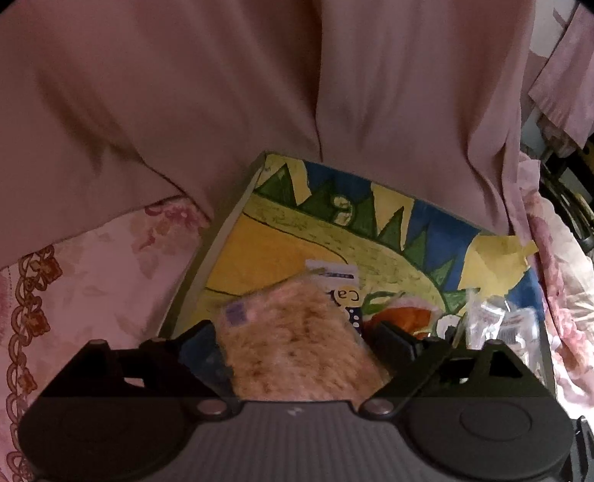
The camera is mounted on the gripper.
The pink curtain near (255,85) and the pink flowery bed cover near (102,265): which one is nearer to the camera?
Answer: The pink flowery bed cover is closer to the camera.
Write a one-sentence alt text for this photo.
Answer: A gripper hovers over a painted tray or shallow box holding plastic packets, set on floral fabric below pink drapery.
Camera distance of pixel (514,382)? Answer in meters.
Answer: Looks like 0.059 m.
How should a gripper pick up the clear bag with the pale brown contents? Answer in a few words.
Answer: Gently, without tearing the plastic
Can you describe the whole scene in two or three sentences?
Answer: A black and grey gripper reaches over a shallow, box-like container painted with green triangular trees, yellow patches and blue. Inside are several packets, including a clear one with pale brown contents. The container rests on pink floral fabric, with plain pink cloth hanging behind it.
